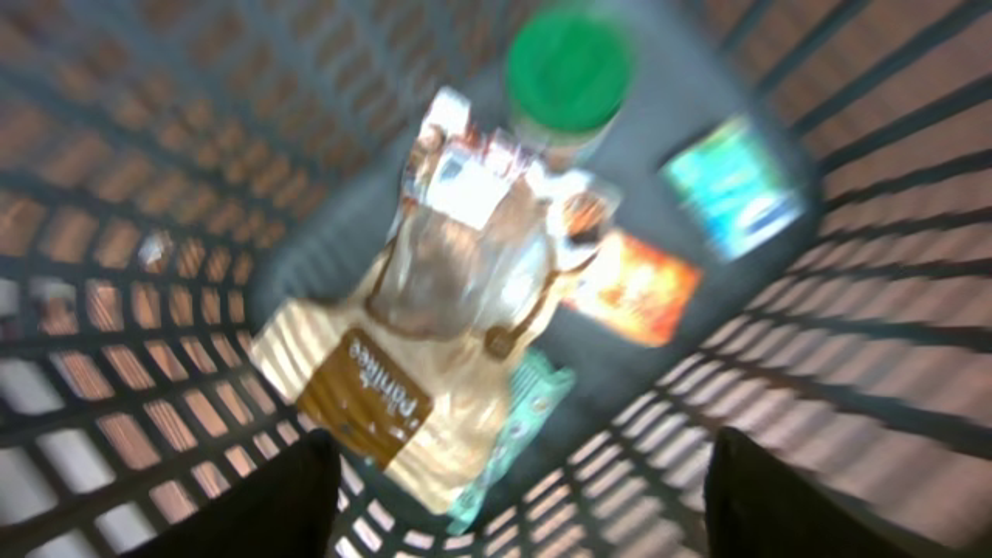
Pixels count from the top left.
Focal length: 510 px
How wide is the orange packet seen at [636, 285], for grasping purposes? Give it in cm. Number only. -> 6.4
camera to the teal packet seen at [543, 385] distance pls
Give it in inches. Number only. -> 12.3
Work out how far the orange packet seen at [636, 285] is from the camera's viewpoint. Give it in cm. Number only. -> 31.1
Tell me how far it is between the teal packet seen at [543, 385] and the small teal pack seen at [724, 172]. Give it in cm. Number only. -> 17.2
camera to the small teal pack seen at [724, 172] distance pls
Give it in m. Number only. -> 0.309
